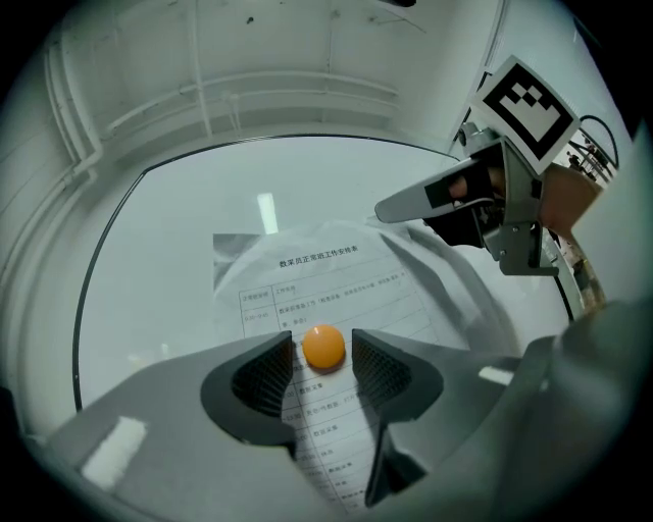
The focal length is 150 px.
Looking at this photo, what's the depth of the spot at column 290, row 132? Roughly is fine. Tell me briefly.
Along the camera's viewing axis, the spot at column 290, row 132 is 51 inches out.
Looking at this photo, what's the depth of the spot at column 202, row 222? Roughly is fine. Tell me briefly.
Along the camera's viewing axis, the spot at column 202, row 222 is 6 inches out.
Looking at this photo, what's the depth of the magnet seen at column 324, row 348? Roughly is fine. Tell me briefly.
Along the camera's viewing axis, the magnet seen at column 324, row 348 is 4 inches out.
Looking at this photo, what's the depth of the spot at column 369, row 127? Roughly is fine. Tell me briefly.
Along the camera's viewing axis, the spot at column 369, row 127 is 74 inches out.
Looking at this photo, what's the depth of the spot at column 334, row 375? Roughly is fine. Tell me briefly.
Along the camera's viewing axis, the spot at column 334, row 375 is 4 inches out.
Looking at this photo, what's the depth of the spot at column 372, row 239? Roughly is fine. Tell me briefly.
Along the camera's viewing axis, the spot at column 372, row 239 is 7 inches out.
